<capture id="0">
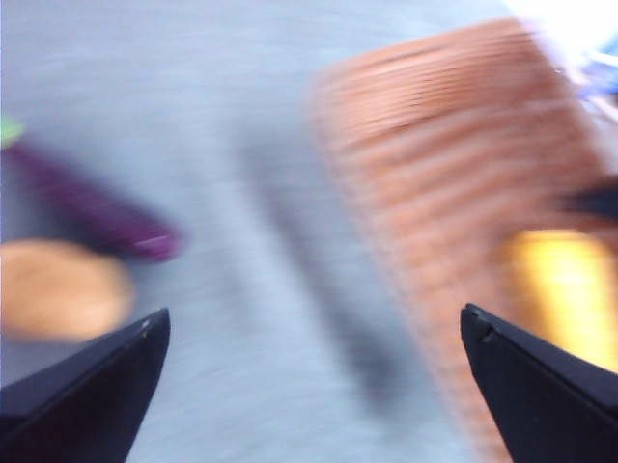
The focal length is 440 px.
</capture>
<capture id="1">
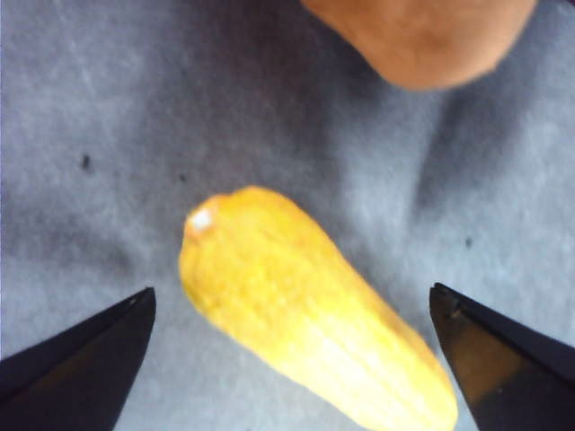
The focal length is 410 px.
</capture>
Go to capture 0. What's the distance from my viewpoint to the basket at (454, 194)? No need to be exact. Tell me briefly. Roughly 39 centimeters from the viewpoint.
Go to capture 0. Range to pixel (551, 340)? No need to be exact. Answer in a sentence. I'd say 32 centimeters.
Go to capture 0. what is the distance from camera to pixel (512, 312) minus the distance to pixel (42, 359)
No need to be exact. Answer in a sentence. Depth difference is 6 centimeters.
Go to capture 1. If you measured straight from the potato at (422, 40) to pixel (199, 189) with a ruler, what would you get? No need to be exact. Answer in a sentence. That's roughly 8 centimeters.
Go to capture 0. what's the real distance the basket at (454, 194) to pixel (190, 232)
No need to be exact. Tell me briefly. approx 24 centimeters
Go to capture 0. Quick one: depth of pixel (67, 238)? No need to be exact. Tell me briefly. Somewhere near 34 centimeters.
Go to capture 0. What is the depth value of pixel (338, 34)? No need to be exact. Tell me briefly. Somewhere near 62 centimeters.
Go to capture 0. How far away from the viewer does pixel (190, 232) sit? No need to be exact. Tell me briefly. Around 39 centimeters.
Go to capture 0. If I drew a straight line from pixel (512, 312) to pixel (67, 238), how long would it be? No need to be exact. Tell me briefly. About 36 centimeters.
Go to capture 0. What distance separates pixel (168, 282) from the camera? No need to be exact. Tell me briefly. About 36 centimeters.
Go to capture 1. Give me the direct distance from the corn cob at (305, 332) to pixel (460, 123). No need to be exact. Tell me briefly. roughly 10 centimeters
